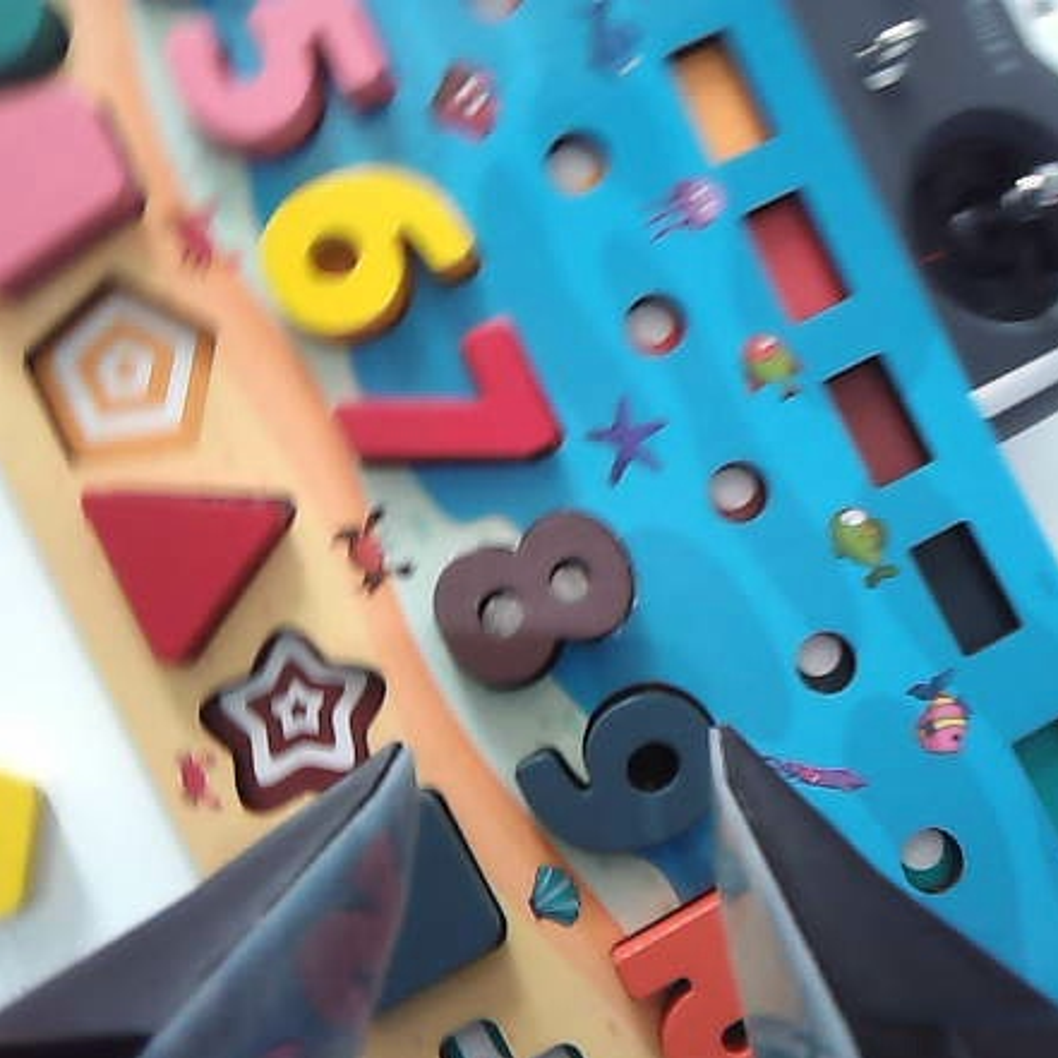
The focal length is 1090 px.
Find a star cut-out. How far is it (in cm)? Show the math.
Position in the image: (293, 720)
Opposite edges: (235, 780), (350, 665)
Apparent size = √((350 - 235)² + (780 - 665)²) = 163 px
Physical size ≈ 3.1 cm
Distance from the camera = focal length × physical size / apparent size = 1090 × 3.1 / 163 = 20.7 cm
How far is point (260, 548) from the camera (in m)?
0.211
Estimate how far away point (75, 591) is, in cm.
21.4
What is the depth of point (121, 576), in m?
0.208
